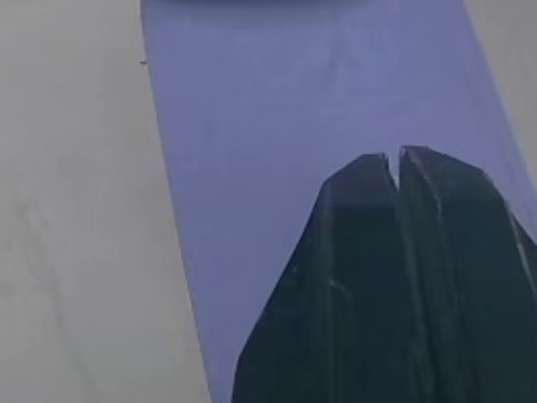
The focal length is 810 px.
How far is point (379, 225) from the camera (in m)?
0.076
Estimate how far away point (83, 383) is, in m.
0.095
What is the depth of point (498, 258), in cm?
7.2
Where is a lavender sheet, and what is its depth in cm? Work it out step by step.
Location: (330, 66)
Edge pixels: (169, 181), (483, 60)
Span in the image = sqrt((483 - 169)^2 + (181 - 60)^2) = 337 px
Real span: about 4.8 cm
Depth = focal length * real span / span in the image = 810 * 4.8 / 337 = 11.5 cm
